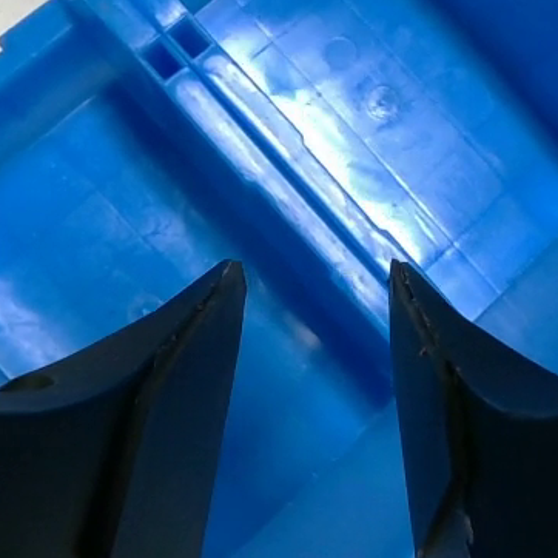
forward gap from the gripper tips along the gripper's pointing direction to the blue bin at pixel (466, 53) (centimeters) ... 18.0
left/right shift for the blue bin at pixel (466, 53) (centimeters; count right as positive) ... +7.0
